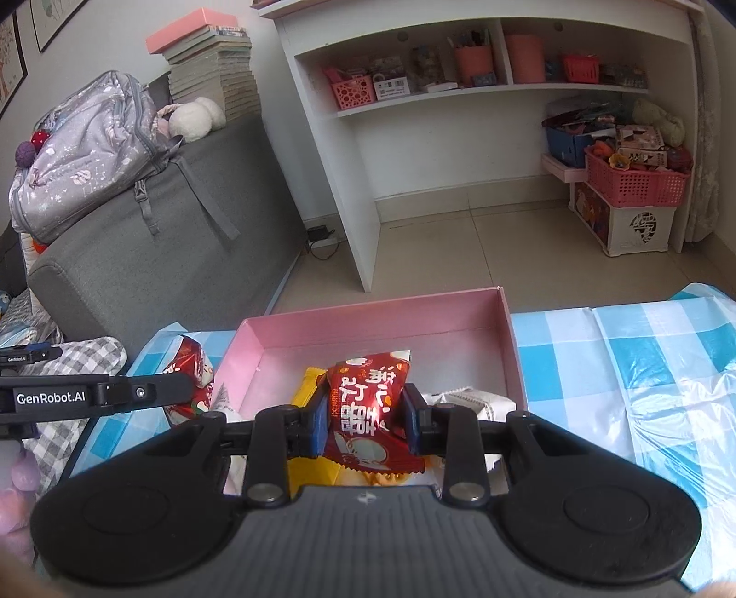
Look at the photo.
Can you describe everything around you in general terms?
My gripper is holding a red packet over a pink box on a covered table. Behind the table are a grey sofa with a bag and a stack of books or papers on it, and a white shelving unit holding baskets and assorted items. The floor is tiled in beige.
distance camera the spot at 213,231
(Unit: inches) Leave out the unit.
26.8
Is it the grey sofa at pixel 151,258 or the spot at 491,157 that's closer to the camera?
grey sofa at pixel 151,258
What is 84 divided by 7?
It's 12.
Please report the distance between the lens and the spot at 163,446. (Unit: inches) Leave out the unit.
2.7
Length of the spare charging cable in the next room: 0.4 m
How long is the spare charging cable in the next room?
The spare charging cable is 0.4 m long.
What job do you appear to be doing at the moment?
I seem to be moving small snack packets into or out of an open box.
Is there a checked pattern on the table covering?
Yes, the table covering has a blue and white checked pattern.
